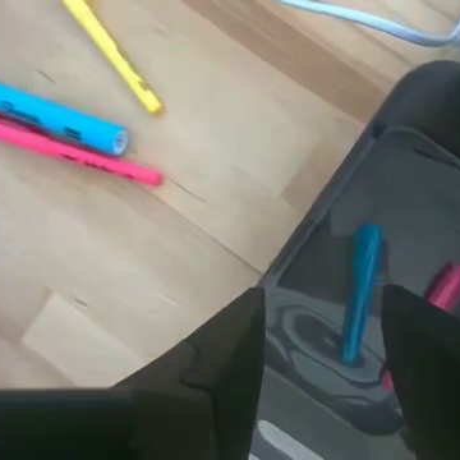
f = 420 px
Question: The pink marker seen at (55, 146) lands on which side, left or right, if the image is flipped top-to-bottom?
Answer: left

Question: Swiping the light blue marker seen at (33, 109) toward the gripper: left or right, from the camera's view?
Answer: right

